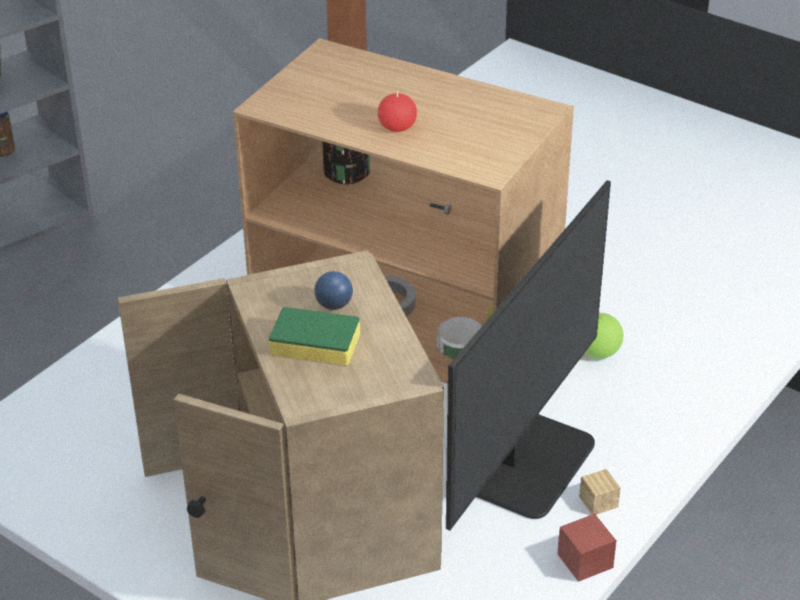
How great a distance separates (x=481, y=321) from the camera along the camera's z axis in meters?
2.86

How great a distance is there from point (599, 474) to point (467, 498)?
9.70 inches

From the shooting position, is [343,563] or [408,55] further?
[408,55]

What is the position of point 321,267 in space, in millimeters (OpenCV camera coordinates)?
(-119, -49, 2394)

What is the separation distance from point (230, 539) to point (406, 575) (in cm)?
27.8

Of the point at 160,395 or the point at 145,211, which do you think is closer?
the point at 160,395

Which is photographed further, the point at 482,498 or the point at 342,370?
the point at 482,498

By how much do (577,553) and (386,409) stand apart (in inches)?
16.18

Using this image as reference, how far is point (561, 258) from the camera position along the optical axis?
2.40 meters

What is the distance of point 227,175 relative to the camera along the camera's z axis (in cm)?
443.2

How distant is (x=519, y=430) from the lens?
2.49 meters

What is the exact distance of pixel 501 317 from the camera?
2.25 metres

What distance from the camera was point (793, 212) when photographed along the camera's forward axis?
3127 mm

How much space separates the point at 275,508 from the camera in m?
2.21

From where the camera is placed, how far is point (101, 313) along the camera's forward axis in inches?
155.49

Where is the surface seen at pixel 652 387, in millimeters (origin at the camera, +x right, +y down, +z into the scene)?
(437, 151, 2721)

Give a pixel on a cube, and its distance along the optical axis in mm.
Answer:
[586,547], 2347 mm

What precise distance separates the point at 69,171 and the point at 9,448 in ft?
5.84

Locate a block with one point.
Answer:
(599, 492)
